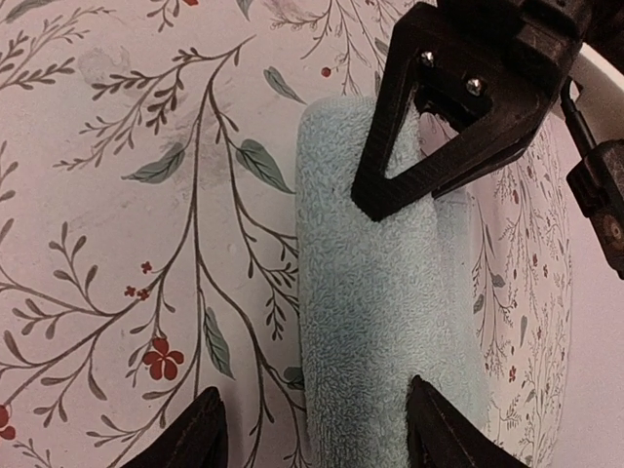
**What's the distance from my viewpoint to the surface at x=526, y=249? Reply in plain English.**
I'd estimate 11.4 inches.

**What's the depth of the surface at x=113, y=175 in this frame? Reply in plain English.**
The surface at x=113, y=175 sits about 4.1 inches away.

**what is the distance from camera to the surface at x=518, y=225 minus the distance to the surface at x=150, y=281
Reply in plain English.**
6.9 inches behind.

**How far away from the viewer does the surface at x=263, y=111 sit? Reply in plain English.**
Roughly 5.7 inches from the viewpoint.

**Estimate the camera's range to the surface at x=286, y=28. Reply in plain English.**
Estimated at 6.3 inches.

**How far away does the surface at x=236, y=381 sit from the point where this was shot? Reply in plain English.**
Looks like 4.7 inches.

